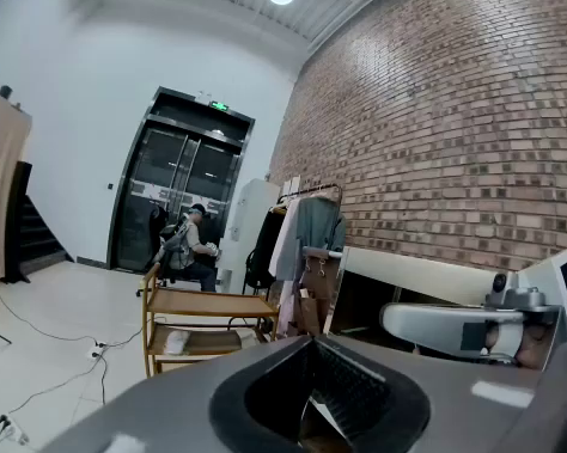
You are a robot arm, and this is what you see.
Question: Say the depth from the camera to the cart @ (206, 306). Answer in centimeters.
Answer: 83.1 cm

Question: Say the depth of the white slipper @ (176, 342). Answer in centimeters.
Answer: 72.7 cm

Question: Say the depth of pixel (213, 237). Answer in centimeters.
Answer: 329.5 cm

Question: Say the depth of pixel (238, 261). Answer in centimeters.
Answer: 240.5 cm

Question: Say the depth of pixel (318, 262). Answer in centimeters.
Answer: 70.0 cm

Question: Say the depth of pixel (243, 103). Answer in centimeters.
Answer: 325.5 cm

